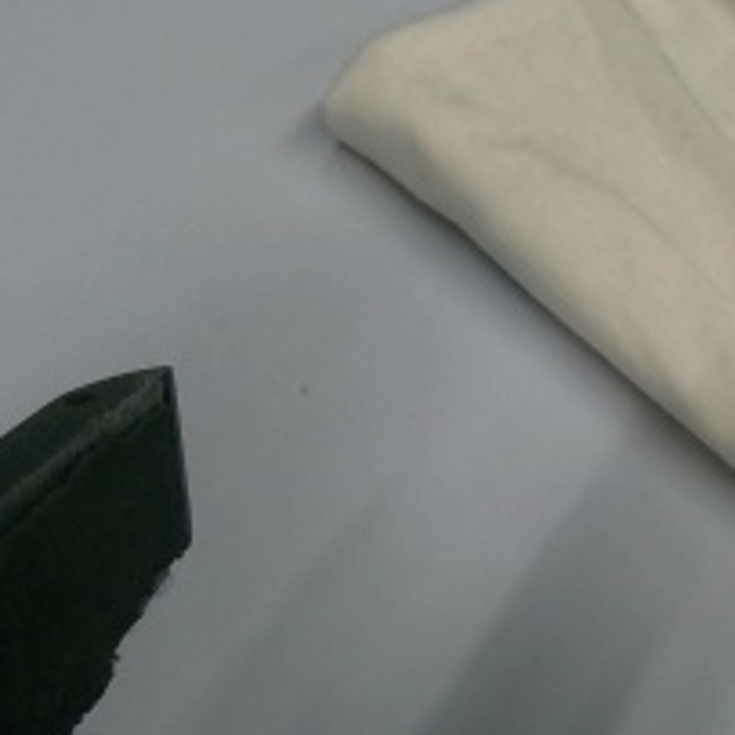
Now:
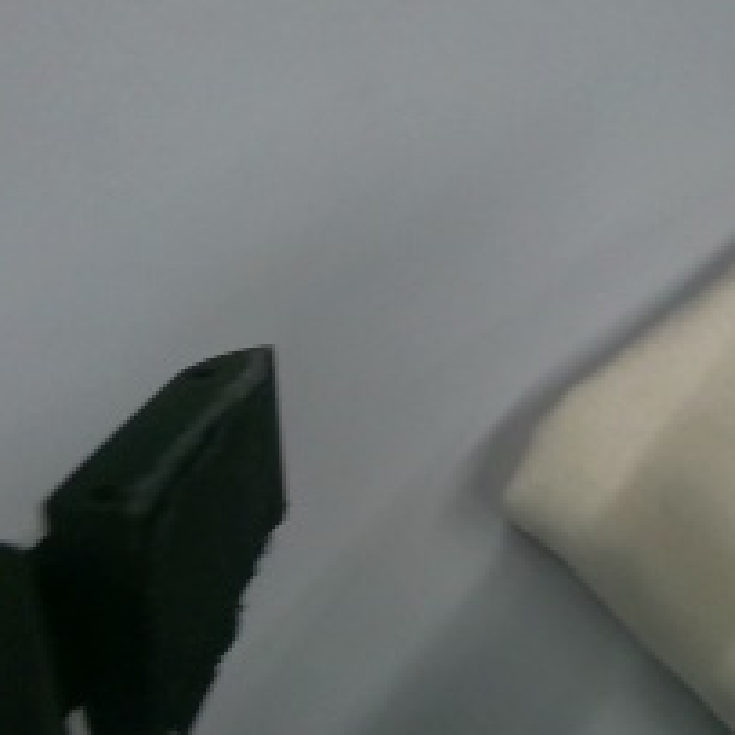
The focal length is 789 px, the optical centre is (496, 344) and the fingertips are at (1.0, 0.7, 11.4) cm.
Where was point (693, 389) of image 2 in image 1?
[467, 42]
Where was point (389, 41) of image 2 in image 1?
out of view
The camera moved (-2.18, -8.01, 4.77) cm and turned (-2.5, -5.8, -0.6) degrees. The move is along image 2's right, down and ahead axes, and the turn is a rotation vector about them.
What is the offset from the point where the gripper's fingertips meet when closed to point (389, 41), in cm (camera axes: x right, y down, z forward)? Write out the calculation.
Same point in image 1: out of view, so can't triangulate
Estimated depth ≈ 19.3 cm
Right of the camera = (x - centre x) · depth / focal length = (389 - 496) · 19.3 / 789 = -2.6 cm
Down from the camera = (y - centre y) · depth / focal length = (41 - 344) · 19.3 / 789 = -7.4 cm
From the fingertips = (right, down, depth) - fingertips = (-2.6, -7.4, 19.3) - (1.0, 0.7, 11.4) = (-3.6, -8.1, 7.9) cm
Between the fingers? no
